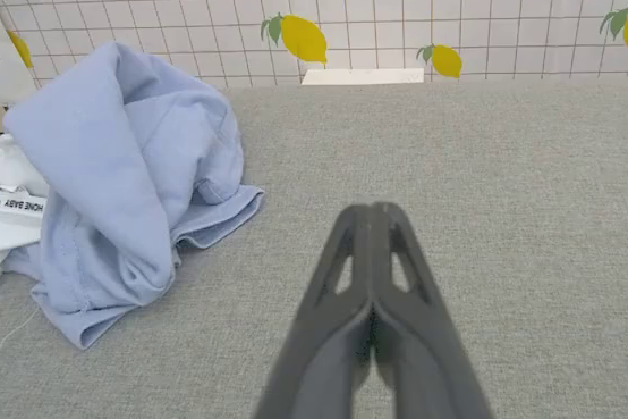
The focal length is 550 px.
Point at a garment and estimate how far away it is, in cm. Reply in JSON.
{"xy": [124, 167], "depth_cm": 28.9}
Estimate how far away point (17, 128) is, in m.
0.294
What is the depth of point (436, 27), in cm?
95.8
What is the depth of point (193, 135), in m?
0.330
